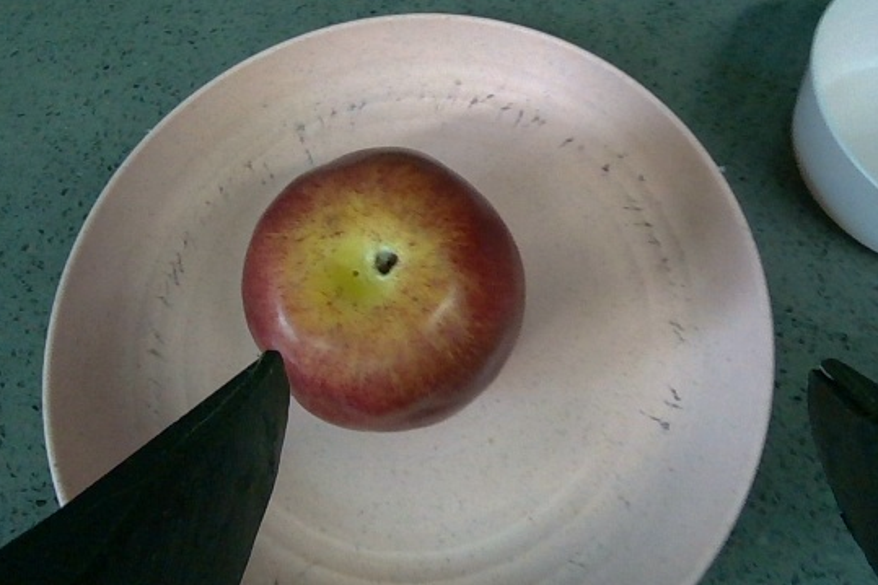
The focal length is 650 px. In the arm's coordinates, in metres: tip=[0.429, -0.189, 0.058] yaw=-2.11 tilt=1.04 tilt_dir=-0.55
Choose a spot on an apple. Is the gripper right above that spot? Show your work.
Apple: at (383, 274)
Going straight down, the gripper lands at: (500, 495)
Error right in the picture ≈ -0.033 m
Error up in the picture ≈ 0.040 m
Picture right, in the arm's axes = (cos(yaw), sin(yaw)) = (cos(-2.11), sin(-2.11)) = (-0.513, -0.858)
Picture up, in the arm's axes = (-sin(yaw), cos(yaw)) = (0.858, -0.513)
Move = error right × picture right + error up × picture up = -0.033 × (-0.513, -0.858) + 0.040 × (0.858, -0.513) = (0.051, 0.008) m
New position = tip + move = (0.429, -0.189) + (0.051, 0.008) = (0.480, -0.181) m
Distance to move = √(0.051² + 0.008²) = 0.052 m
Lined up (within 0.02 m)? 0.052 ≥ 0.02, so no
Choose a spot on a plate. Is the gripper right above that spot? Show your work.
Plate: at (579, 494)
Going straight down, the gripper lands at: (500, 495)
Error right in the picture ≈ 0.024 m
Error up in the picture ≈ 0.000 m
Picture right, in the arm's axes = (cos(yaw), sin(yaw)) = (cos(-2.11), sin(-2.11)) = (-0.513, -0.858)
Picture up, in the arm's axes = (-sin(yaw), cos(yaw)) = (0.858, -0.513)
Move = error right × picture right + error up × picture up = 0.024 × (-0.513, -0.858) + 0.000 × (0.858, -0.513) = (-0.012, -0.021) m
New position = tip + move = (0.429, -0.189) + (-0.012, -0.021) = (0.417, -0.210) m
Distance to move = √((-0.012)² + (-0.021)²) = 0.024 m
Lined up (within 0.02 m)? 0.024 ≥ 0.02, so no
